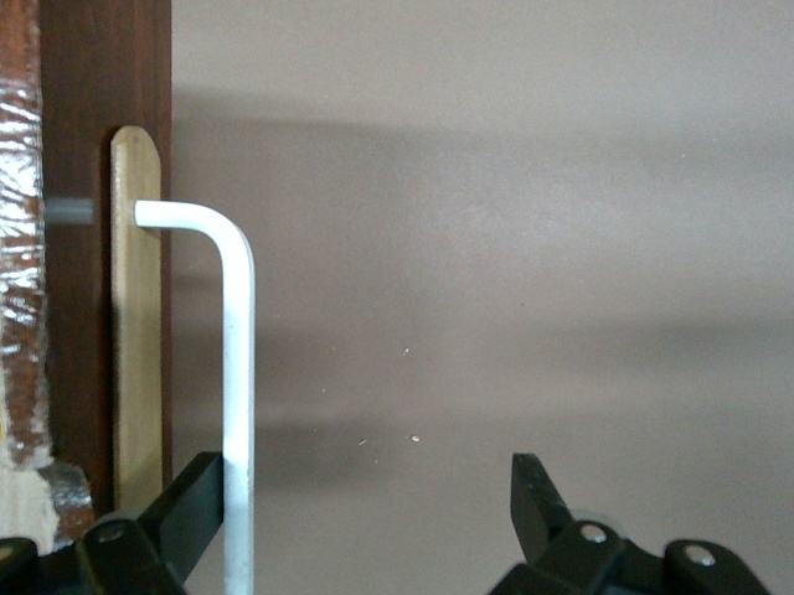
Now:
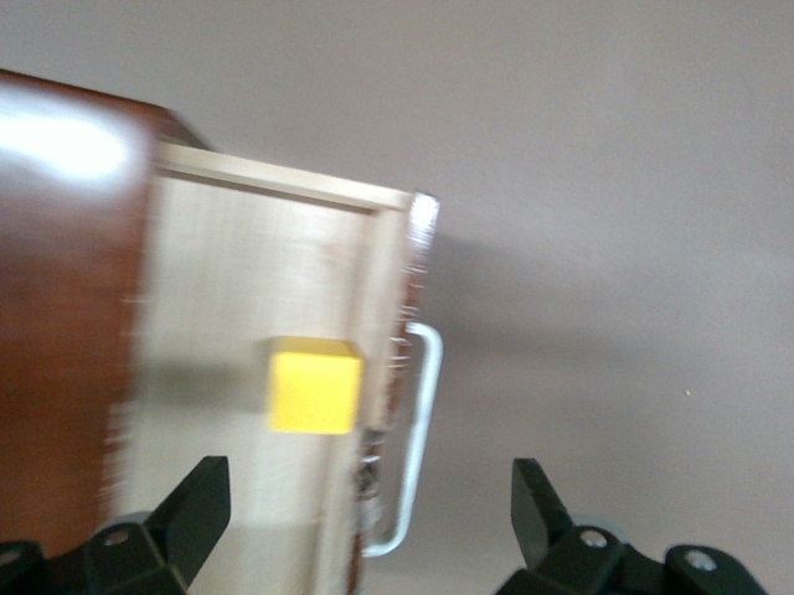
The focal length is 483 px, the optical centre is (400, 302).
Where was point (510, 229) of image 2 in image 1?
[513, 93]
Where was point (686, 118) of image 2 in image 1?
out of view
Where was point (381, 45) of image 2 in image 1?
out of view
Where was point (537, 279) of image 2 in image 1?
[576, 167]
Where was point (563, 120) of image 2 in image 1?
out of view
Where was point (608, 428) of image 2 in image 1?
[749, 399]
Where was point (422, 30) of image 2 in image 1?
out of view
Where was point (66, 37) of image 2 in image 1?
out of view
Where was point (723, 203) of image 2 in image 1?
out of view
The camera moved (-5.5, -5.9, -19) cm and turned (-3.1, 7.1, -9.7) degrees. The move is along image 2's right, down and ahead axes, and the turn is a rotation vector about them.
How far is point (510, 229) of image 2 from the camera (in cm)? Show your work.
Same point in image 1: (513, 93)
Lens distortion: small
Without the rotation = (513, 93) rotated by (3.1, -7.1, 9.7) degrees = (489, 84)
Parallax in y = 84 − 229 = -145 px
Pixels from centre = 84 − 302 = -218 px
Depth = (focal length × move down − pixels from centre × move ahead) / parallax = (483 × (-5.9) − (-218) × (-19)) / (-145) = (-2849.7 − 4142) / (-145) = -6991.7 / (-145) = 48.2 cm
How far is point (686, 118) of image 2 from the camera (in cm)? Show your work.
Same point in image 1: out of view, so can't triangulate
Estimated depth ≈ 49.8 cm
